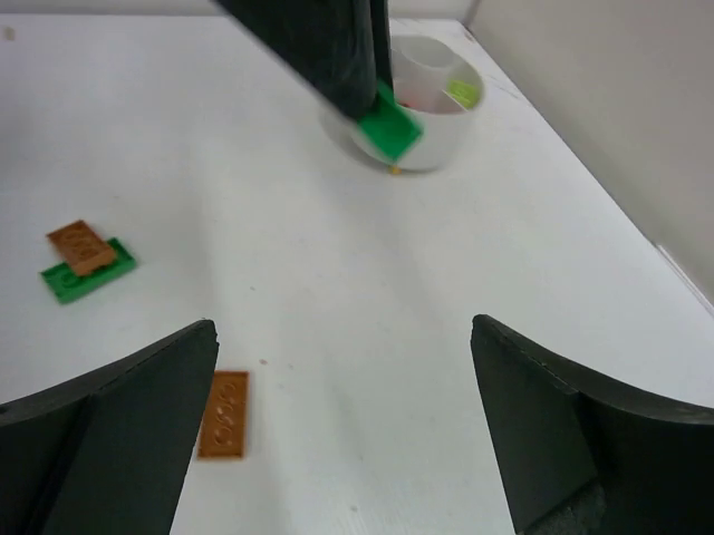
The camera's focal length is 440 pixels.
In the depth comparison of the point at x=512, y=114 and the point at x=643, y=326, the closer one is the point at x=643, y=326.
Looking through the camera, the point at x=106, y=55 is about 21.0 inches away.
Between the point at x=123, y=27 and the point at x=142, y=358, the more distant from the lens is the point at x=123, y=27.
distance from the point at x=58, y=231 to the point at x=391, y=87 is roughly 13.4 inches
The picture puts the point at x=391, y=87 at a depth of 6.5 inches.
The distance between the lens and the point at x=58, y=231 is 14.7 inches.
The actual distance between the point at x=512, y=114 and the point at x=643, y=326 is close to 13.7 inches.
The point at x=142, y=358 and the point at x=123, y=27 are 24.9 inches apart.
